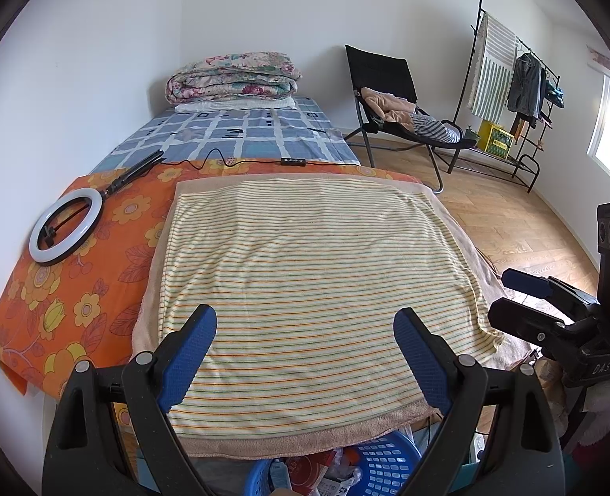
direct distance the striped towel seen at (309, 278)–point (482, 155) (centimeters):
264
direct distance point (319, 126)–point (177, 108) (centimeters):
80
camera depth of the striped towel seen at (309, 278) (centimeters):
37
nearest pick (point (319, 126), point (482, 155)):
point (319, 126)
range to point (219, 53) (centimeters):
127
